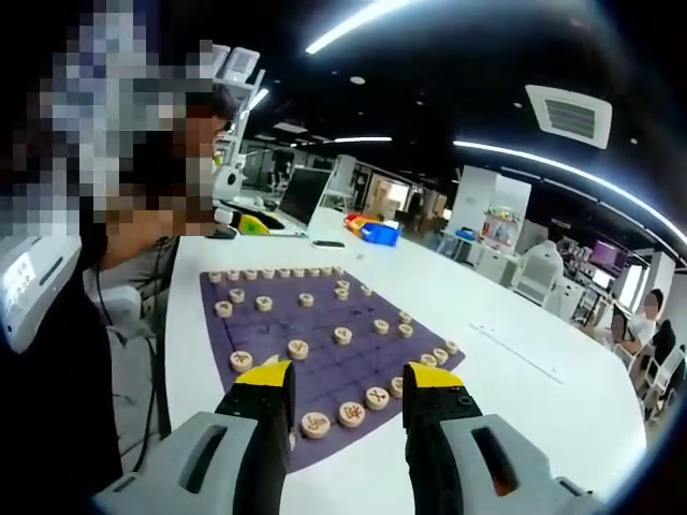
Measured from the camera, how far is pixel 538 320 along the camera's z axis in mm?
582

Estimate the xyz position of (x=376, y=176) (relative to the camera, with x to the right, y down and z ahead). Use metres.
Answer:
(0.707, -2.105, 5.427)

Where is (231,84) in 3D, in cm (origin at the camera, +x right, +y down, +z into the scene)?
(-100.8, -151.7, 131.2)

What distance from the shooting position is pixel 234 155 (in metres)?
1.83

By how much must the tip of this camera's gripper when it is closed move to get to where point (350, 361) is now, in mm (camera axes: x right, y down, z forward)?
(-8, 83, 161)

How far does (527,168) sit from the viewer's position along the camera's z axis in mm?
3384

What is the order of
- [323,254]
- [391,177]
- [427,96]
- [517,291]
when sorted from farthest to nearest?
[391,177]
[427,96]
[517,291]
[323,254]

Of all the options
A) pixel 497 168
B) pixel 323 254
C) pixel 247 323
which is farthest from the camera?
pixel 497 168

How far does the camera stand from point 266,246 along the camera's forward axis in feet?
2.10

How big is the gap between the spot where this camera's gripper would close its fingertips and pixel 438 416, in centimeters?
7.0

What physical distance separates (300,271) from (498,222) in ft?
12.85

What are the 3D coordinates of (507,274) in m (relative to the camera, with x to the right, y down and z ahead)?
(2.241, 0.203, 2.623)

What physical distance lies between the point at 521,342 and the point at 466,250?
421.8 centimetres

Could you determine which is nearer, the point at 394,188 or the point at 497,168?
the point at 497,168

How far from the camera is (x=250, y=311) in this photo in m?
0.33

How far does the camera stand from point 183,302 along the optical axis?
0.29 m

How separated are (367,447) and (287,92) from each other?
4679 mm

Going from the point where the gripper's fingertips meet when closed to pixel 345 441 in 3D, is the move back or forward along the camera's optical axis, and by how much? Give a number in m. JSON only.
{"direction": "forward", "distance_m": 0.041}

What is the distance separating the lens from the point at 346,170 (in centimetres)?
540.8

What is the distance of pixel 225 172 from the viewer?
1.137 ft

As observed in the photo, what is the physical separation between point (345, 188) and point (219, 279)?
5467 millimetres

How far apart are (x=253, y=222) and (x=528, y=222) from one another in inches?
225.88

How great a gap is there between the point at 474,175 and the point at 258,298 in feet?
18.81

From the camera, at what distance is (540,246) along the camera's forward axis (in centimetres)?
191.3

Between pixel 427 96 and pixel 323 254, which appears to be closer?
pixel 323 254

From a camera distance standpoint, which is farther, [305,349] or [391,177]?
[391,177]

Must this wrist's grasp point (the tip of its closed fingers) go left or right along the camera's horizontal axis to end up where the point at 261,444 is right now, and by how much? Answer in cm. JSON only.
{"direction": "left", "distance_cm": 3.8}
